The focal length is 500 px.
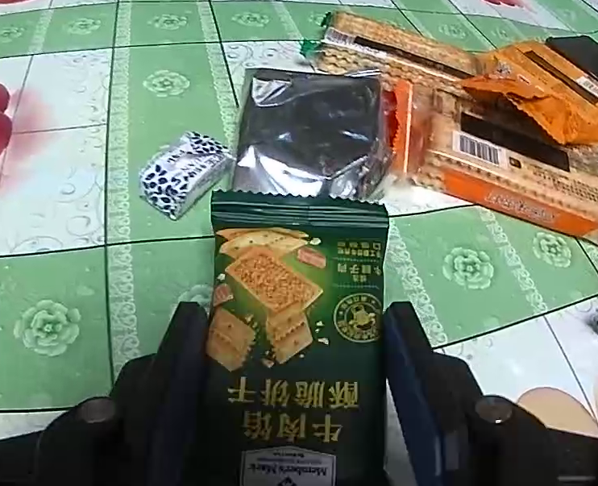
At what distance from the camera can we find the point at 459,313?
0.570 feet

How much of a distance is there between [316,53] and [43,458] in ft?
0.748

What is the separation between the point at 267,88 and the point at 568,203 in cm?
14.1

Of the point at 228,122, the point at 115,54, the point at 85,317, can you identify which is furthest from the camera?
the point at 115,54

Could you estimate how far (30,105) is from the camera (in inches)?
8.08

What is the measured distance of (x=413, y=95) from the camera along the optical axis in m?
0.220

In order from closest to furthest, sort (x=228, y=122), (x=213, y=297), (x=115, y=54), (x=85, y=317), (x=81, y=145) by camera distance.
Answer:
(x=213, y=297) → (x=85, y=317) → (x=81, y=145) → (x=228, y=122) → (x=115, y=54)

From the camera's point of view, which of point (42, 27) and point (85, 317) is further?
point (42, 27)

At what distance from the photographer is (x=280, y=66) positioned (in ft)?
0.833

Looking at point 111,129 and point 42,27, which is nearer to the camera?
point 111,129

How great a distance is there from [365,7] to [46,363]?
12.17 inches

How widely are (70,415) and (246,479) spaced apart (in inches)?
1.75

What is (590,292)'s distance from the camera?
190 millimetres

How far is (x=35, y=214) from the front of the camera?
0.554ft

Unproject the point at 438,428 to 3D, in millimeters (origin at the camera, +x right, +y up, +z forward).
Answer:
(24, -33, 80)

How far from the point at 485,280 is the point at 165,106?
0.160m

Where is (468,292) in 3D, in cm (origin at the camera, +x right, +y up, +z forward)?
(6.4, -2.0, 18.0)

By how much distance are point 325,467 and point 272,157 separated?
0.113 m

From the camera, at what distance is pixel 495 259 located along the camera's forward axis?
7.61 inches

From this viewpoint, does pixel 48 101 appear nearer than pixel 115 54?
Yes

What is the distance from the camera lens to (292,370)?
118 mm

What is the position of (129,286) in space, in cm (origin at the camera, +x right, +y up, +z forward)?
(-5.6, -1.5, 15.9)

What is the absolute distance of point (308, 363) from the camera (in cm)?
11.9
